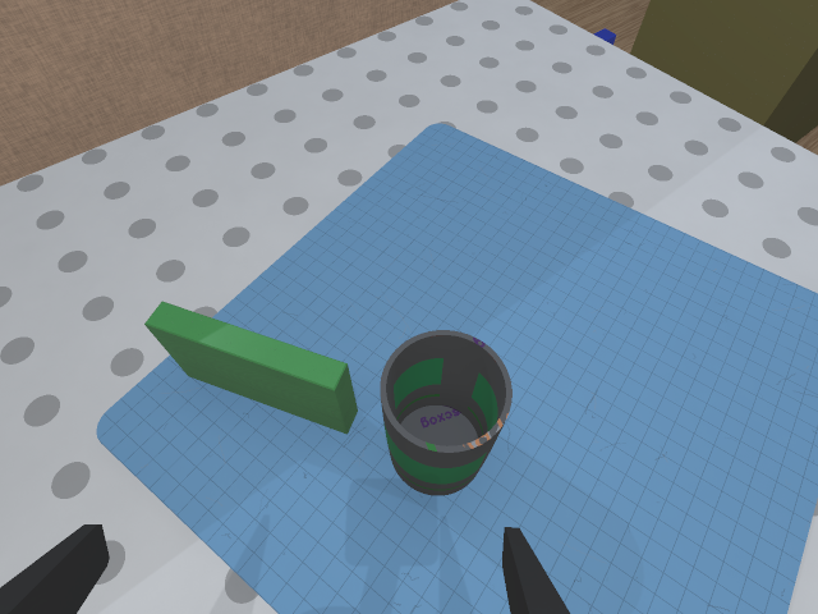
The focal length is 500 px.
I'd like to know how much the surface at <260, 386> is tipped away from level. 90°
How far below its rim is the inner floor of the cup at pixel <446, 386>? 8.9 centimeters
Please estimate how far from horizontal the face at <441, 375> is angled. 89°
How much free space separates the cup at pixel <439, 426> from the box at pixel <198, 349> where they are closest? 2.5 centimeters
